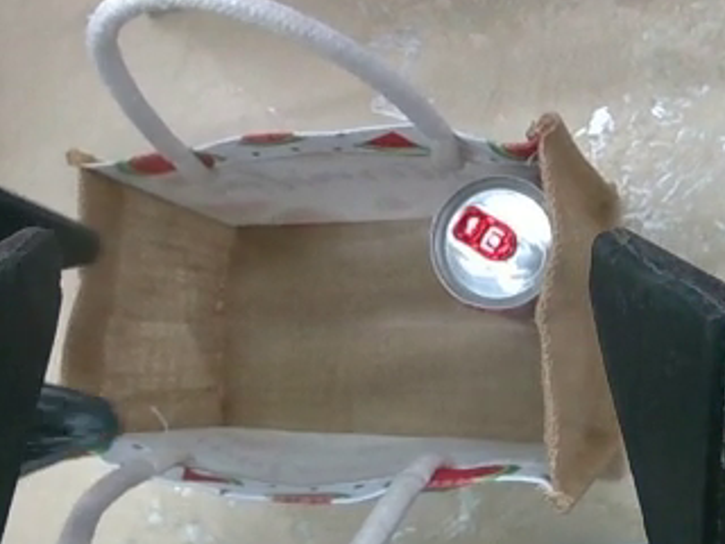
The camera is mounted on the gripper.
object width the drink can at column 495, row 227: 5 centimeters
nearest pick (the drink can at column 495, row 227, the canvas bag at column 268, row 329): The drink can
